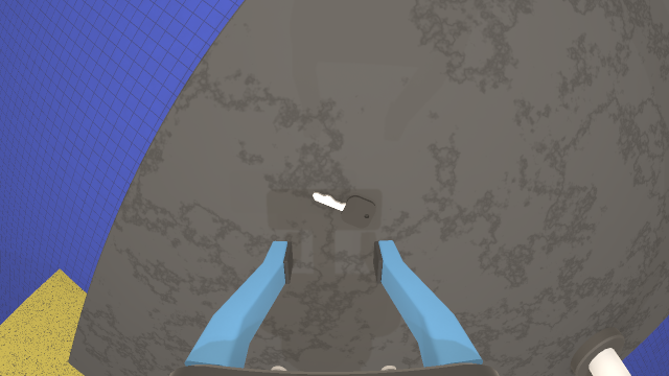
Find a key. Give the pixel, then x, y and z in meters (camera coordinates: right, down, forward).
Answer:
(350,209), at (0.013, 0.017, 0.265)

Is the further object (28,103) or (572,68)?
(28,103)

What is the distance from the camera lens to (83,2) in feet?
2.973

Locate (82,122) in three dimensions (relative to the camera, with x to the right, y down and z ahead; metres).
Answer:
(-1.052, -0.272, 1.087)

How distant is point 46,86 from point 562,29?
170.7 cm

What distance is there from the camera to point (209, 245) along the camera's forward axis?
0.947ft

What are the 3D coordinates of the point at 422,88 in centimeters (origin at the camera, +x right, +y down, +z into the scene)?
(6.5, -7.4, 23.2)

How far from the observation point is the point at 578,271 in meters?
0.286

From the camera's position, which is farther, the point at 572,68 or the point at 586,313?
the point at 586,313

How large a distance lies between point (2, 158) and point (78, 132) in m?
0.742

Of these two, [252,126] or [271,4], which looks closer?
[271,4]

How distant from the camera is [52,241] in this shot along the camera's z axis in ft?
4.348

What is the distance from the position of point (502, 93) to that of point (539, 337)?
0.298 metres

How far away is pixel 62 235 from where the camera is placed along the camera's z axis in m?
1.303

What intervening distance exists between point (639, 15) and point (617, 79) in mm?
76

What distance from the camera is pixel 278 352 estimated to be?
33.7 cm

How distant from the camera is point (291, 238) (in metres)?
0.281

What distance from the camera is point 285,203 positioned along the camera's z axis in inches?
10.61
